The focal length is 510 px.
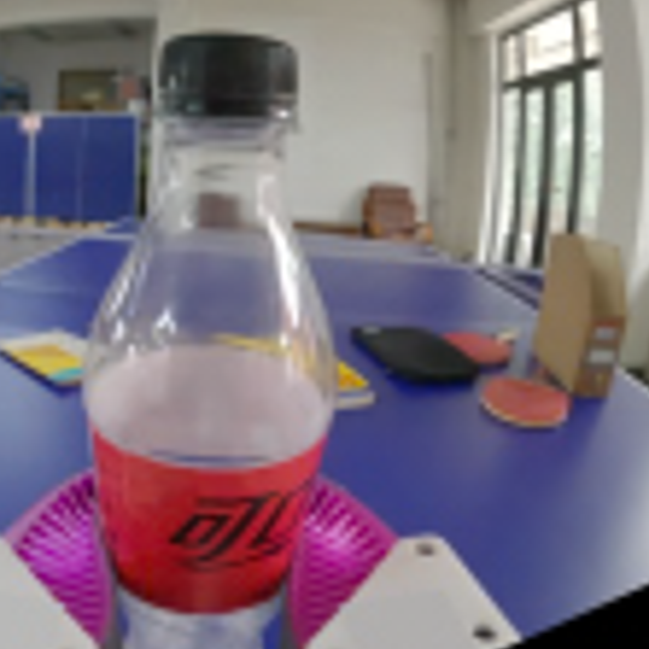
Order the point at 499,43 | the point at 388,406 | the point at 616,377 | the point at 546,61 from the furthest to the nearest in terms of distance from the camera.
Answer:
1. the point at 499,43
2. the point at 546,61
3. the point at 616,377
4. the point at 388,406

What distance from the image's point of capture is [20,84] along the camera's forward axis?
277.99 inches

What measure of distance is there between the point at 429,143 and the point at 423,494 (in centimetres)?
643.1

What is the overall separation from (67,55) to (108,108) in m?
1.29

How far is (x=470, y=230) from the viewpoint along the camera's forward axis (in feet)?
20.59

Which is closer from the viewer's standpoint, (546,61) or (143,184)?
(546,61)

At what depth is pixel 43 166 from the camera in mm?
5634

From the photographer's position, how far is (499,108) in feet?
18.34

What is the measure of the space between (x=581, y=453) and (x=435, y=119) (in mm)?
6364

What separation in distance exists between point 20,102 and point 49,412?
911.8 cm

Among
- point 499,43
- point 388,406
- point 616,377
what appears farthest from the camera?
point 499,43

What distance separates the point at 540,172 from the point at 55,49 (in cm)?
793.8

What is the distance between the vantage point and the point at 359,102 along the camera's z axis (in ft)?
19.79

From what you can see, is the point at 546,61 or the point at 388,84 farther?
the point at 388,84

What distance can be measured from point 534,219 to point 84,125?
543.7cm

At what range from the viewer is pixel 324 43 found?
5.73m

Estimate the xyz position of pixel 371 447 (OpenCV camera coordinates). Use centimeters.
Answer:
(6.3, 15.2, 62.4)

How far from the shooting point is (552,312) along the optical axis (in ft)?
3.18

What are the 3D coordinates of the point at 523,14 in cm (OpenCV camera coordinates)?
(239.4, -316.9, 449.4)

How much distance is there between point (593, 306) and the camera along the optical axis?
80.4 cm

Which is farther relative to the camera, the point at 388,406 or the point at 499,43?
the point at 499,43

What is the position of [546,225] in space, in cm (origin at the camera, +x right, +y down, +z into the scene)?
(235.0, -92.9, 486.2)

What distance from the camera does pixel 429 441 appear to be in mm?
651
